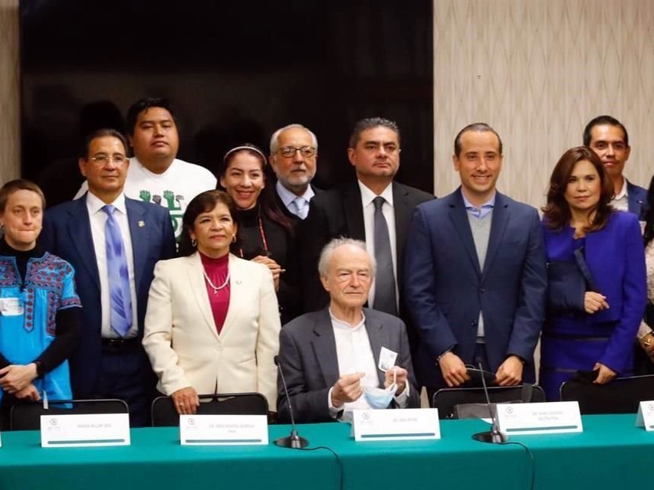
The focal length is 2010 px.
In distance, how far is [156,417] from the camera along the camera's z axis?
6.41 meters

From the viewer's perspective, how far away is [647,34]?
10.9 metres

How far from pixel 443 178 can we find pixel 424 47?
816 millimetres

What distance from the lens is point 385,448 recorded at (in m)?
5.04

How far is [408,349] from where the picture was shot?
6.78m

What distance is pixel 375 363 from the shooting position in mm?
6569

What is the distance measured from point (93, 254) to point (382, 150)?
4.26 feet

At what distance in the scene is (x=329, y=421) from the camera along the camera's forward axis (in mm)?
6324

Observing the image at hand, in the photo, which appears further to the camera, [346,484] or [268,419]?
[268,419]

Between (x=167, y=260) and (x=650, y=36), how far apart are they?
4.64 m

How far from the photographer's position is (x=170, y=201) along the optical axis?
810cm

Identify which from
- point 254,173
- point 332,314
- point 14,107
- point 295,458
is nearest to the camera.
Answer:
point 295,458

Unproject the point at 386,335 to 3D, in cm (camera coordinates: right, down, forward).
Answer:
(20, 30, 667)

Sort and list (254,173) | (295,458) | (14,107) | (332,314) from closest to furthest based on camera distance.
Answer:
(295,458) < (332,314) < (254,173) < (14,107)

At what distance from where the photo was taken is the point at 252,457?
4.86 metres

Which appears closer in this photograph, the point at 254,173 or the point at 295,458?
the point at 295,458

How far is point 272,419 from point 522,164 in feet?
13.6

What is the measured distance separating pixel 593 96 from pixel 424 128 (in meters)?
1.21

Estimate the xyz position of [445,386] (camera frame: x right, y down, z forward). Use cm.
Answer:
(44, 52, 740)

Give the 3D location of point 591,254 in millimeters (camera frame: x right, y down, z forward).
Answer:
(984, 36, 7450)

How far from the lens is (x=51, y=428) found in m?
5.13

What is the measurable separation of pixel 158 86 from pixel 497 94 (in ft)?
6.54

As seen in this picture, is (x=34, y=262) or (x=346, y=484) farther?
(x=34, y=262)
